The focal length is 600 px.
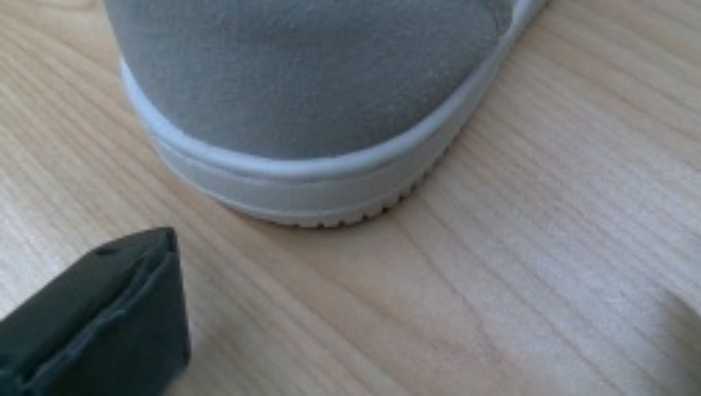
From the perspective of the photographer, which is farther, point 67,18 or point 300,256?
point 67,18

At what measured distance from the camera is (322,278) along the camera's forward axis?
0.350 feet

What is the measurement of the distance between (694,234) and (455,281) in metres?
0.045

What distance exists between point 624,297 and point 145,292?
77mm

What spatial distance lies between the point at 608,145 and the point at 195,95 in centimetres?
7.8

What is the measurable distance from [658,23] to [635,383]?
0.264 ft

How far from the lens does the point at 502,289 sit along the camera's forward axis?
0.338ft

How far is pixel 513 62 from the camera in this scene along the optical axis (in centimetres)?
12.6

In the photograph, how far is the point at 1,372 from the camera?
0.055m

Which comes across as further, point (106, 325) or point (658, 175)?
point (658, 175)

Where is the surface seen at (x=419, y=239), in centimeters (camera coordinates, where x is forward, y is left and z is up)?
(10.9, -1.3, -0.8)

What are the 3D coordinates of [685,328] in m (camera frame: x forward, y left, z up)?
(0.097, -0.057, -0.022)

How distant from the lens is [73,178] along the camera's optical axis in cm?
11.9

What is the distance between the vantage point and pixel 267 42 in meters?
0.076

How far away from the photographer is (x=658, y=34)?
0.127 metres

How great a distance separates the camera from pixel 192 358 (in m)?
0.101

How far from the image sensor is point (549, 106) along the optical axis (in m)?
0.120

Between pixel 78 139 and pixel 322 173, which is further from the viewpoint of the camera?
pixel 78 139

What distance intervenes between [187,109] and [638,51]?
95 mm

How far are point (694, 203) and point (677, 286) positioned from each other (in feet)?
0.058

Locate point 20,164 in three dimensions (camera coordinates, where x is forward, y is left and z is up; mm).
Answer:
(122, 63, 6)

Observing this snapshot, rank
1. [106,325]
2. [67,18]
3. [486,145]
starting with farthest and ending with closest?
[67,18], [486,145], [106,325]

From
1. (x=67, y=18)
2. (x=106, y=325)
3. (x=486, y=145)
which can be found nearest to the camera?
(x=106, y=325)
